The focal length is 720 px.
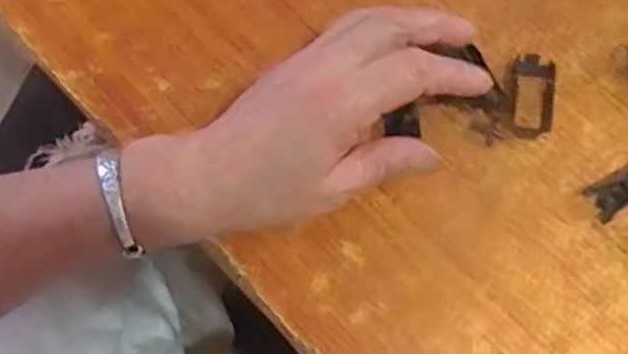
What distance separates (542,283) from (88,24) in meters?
0.294

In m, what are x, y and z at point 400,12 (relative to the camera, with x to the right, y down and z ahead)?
(0.042, -0.080, 0.350)

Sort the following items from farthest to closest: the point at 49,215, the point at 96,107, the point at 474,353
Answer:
the point at 96,107
the point at 474,353
the point at 49,215

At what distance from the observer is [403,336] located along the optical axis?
0.371 meters

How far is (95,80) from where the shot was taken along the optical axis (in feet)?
1.350

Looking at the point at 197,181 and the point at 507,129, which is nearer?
the point at 197,181

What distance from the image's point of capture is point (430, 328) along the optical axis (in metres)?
0.372

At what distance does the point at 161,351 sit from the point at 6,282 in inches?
7.34

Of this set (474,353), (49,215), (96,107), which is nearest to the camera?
(49,215)

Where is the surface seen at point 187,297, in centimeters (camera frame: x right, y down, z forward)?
(-13.0, 12.4, 74.8)

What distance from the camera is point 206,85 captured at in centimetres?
40.8

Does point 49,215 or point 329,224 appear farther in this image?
point 329,224

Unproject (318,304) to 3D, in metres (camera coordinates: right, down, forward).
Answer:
(0.002, 0.066, 0.374)

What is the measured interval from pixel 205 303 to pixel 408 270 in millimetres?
427

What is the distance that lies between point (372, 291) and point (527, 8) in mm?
194

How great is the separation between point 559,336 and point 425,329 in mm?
68

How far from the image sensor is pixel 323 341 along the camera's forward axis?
0.368 meters

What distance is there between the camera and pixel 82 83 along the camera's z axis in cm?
41.1

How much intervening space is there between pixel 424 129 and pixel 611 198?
0.106m

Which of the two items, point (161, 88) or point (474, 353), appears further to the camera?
point (161, 88)

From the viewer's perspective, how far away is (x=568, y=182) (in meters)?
0.393

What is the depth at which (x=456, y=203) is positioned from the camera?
39.3cm

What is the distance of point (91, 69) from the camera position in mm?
414
